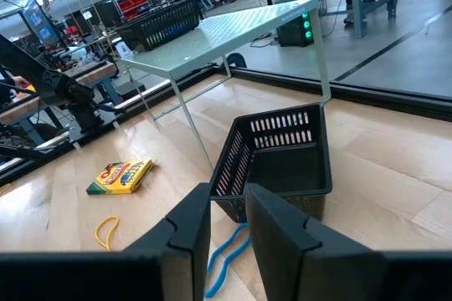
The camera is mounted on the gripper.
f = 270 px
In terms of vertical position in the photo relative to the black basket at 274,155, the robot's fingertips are further down.
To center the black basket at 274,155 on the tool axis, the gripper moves 8.0 cm right and 7.8 cm down.
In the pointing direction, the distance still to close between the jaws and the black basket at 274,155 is 23.7 cm.
